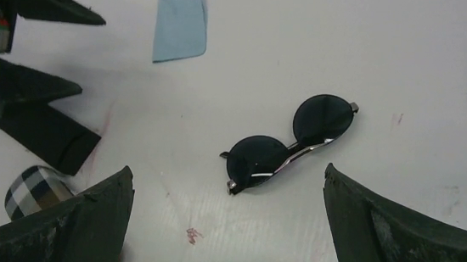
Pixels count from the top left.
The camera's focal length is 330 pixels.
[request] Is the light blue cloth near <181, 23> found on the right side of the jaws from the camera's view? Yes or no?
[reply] no
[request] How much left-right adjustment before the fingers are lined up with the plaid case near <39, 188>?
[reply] 19.7 cm to the left
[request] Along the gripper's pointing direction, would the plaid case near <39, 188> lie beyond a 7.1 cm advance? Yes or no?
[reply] yes
